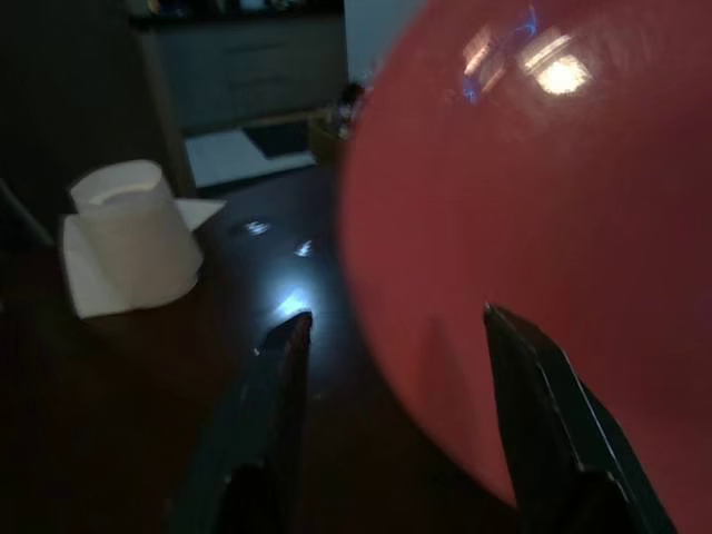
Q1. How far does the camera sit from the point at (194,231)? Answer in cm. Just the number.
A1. 54.3

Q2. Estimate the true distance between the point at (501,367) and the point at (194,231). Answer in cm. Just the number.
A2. 50.3

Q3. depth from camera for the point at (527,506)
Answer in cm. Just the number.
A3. 8.0

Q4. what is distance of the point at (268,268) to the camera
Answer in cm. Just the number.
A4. 47.0

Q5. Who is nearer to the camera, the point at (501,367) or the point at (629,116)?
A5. point at (501,367)

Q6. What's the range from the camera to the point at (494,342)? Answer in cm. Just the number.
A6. 10.2

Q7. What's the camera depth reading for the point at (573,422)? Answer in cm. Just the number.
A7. 7.0

